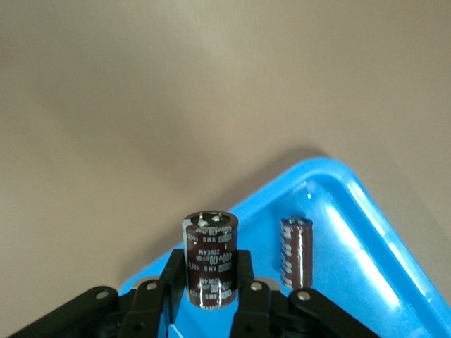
Planning a pinch grasp on the dark brown capacitor: how wide is it? No need to be exact. 3 cm
how long the dark brown capacitor is? No need to be exact. 5 cm
Please tell me the depth of the dark brown capacitor as seen from the camera. No need to be exact. 14 cm
